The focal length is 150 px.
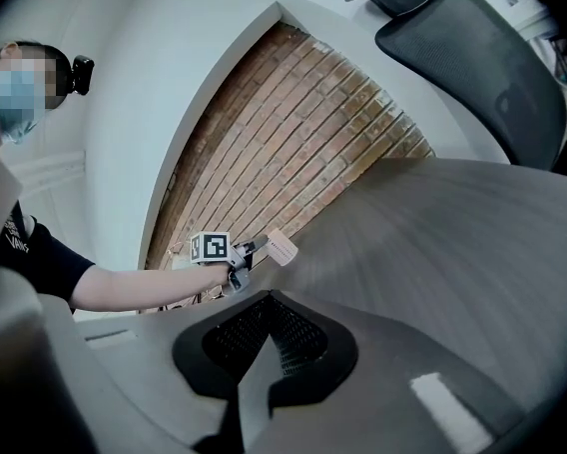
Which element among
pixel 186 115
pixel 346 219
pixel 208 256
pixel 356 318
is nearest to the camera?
pixel 356 318

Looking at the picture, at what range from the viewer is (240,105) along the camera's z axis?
501 mm

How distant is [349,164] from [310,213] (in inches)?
9.65

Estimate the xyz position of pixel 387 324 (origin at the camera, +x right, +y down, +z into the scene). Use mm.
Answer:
(110, 103, 128)

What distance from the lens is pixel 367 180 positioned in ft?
1.438

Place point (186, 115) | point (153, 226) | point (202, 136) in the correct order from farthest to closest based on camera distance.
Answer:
point (153, 226)
point (202, 136)
point (186, 115)

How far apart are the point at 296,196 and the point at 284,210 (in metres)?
0.081

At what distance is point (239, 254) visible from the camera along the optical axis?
334 millimetres

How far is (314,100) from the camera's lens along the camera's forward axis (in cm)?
44.7

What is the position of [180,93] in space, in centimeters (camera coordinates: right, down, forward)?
(-40.3, -52.8, 39.1)

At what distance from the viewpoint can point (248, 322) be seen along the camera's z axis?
3.35 inches

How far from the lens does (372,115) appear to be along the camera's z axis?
425 millimetres

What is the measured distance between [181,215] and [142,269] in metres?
0.945

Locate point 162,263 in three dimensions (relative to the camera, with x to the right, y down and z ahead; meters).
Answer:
(-1.044, 0.331, 1.069)

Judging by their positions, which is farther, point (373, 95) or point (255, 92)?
point (255, 92)

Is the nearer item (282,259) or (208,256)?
(208,256)

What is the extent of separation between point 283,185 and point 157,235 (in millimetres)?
1050

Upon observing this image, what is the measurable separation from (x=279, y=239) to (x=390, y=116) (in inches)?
23.65

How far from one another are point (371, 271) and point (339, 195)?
427 mm

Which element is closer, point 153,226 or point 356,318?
point 356,318

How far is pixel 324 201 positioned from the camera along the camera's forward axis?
0.591 meters

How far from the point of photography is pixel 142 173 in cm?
57.9

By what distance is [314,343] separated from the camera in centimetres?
6.9
